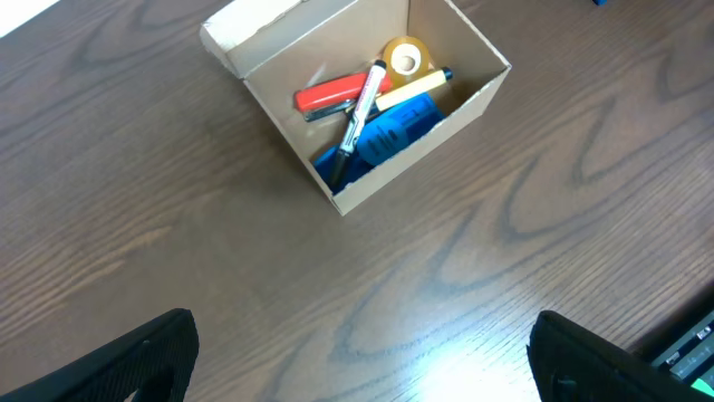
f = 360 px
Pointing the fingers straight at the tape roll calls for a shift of 2 inches right and 2 inches up.
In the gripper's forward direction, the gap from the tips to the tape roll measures 14 inches.
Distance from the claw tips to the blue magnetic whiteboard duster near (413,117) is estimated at 12 inches.
